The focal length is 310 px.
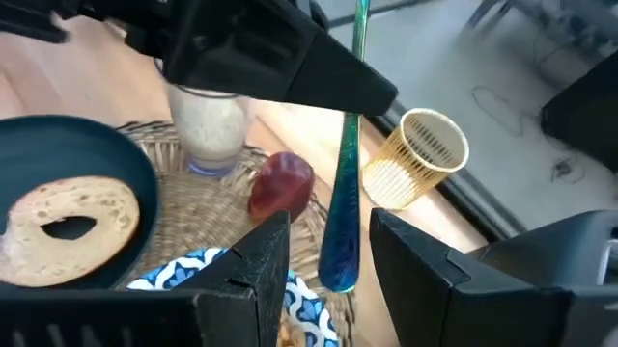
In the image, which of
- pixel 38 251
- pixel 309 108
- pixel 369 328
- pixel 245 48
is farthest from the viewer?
pixel 309 108

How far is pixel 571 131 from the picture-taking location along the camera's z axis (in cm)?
175.4

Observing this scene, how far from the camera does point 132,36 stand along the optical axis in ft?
0.382

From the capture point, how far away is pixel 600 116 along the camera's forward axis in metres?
1.630

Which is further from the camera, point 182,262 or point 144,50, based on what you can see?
point 182,262

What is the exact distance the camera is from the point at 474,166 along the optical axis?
1.524 metres

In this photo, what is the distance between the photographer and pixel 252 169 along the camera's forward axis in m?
0.359

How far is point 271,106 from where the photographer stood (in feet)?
1.368

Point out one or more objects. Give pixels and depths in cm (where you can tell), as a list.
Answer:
- cup (416,157): 31.1 cm
- bagel (67,217): 26.7 cm
- reddish fruit (281,183): 29.9 cm
- glass (209,130)
- plate (106,153): 30.0 cm

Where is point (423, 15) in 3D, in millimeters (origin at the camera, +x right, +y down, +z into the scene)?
(826, -1095, 2140)

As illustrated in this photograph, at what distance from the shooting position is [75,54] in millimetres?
381

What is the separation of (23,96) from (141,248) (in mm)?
237

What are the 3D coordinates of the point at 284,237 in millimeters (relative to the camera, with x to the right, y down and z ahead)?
(-5, 18, 85)

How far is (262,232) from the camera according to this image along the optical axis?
8.3 cm

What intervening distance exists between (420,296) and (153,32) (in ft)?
0.395

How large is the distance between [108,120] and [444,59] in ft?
6.697

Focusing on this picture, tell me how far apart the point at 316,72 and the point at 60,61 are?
1.340ft
